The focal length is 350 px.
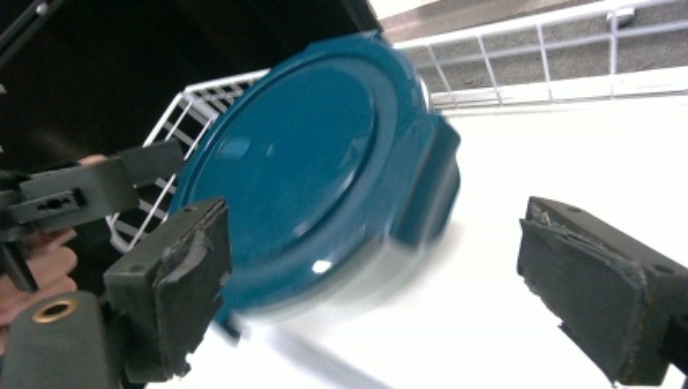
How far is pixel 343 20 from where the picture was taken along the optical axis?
152.1 centimetres

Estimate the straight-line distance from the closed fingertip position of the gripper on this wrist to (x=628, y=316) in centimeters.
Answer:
6.7

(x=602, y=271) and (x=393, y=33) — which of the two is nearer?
(x=602, y=271)

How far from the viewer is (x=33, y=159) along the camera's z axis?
92.3 cm

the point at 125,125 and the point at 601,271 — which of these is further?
the point at 125,125

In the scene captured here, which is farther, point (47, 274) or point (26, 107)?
point (26, 107)

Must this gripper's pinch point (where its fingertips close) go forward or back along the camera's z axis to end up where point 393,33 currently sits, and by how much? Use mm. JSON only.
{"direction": "forward", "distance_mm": 1675}

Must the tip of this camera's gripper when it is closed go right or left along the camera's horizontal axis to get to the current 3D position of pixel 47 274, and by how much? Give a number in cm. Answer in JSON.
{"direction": "left", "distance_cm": 16.8}

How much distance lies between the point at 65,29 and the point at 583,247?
124.6cm

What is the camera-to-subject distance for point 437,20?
164.3 centimetres

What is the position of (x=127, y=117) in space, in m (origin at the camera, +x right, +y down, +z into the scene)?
(-0.661, -0.240, 1.075)

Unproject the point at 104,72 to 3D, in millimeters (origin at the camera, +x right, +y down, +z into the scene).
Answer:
(-689, -358, 1012)

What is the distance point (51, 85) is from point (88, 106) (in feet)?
0.306

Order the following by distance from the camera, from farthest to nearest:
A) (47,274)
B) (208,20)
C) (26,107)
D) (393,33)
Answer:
(393,33) > (208,20) > (26,107) > (47,274)

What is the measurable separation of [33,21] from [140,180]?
38.68 inches

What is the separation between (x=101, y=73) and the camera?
1.005 meters

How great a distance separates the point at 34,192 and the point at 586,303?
19.0 centimetres

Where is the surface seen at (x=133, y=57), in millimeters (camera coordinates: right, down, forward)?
(-634, -419, 1061)

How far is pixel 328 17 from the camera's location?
4.834ft

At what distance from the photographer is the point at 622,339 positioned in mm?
63

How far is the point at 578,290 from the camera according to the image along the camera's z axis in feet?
0.241

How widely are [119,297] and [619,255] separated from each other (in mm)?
95

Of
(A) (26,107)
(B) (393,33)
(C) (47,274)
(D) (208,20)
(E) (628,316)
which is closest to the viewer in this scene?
(E) (628,316)

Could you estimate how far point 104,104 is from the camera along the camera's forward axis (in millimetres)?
1024

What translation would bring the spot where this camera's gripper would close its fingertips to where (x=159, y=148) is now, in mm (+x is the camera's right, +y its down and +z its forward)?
(-123, -38, 107)

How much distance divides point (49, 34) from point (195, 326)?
3.892 ft

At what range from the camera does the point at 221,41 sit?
1247 mm
